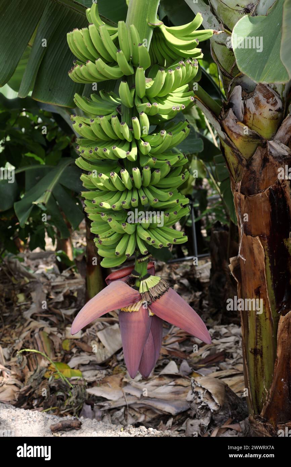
> As seen in the photo, which lies farther from the camera: the unripe banana fruit or the large green leaf seen at (40, 191)?
the large green leaf
> As seen in the photo, which lies farther from the camera: the point at (111, 356) or the banana flower?
the point at (111, 356)
> As seen in the photo, which lies farther from the camera: the point at (65, 183) or the green banana seen at (134, 44)?
the point at (65, 183)
> As seen in the photo, which lies farther from the camera: the point at (98, 365) or the point at (268, 191)?
the point at (98, 365)
